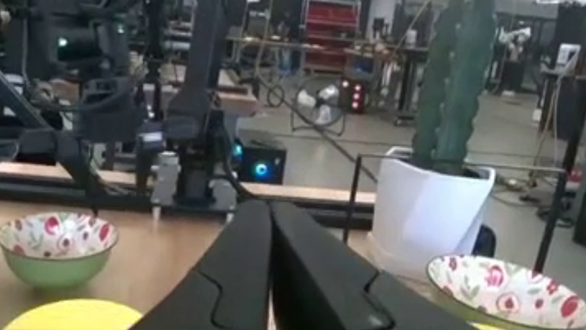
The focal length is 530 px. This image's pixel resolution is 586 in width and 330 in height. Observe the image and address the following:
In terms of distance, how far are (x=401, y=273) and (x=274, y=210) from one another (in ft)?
2.175

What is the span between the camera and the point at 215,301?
64mm

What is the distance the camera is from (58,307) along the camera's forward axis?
44.2 cm

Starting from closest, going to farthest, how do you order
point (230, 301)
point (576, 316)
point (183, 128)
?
point (230, 301)
point (576, 316)
point (183, 128)

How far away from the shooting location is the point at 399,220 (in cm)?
71.9

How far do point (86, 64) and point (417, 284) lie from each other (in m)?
0.493

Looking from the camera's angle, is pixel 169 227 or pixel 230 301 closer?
pixel 230 301

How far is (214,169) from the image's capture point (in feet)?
2.605

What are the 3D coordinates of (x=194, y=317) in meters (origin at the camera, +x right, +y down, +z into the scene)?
(-0.011, 0.017, 0.060)

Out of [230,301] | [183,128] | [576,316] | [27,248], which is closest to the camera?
[230,301]

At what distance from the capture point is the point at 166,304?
0.063 meters

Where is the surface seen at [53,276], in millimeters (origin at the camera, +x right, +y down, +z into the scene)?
(-252, 118, 533)

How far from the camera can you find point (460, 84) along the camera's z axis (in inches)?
26.69

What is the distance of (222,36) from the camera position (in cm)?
73.0

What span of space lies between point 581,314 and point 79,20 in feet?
1.673

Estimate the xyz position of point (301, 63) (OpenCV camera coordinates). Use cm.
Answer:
(5.9, -92.5, 484.8)

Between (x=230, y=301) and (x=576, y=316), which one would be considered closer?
(x=230, y=301)

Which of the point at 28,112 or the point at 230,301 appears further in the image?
the point at 28,112

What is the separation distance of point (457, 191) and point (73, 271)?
46.1 centimetres

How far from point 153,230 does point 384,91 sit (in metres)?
4.411

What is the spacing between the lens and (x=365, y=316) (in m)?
0.064

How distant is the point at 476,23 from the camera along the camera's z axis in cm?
65.6

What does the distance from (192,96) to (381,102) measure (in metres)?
4.385
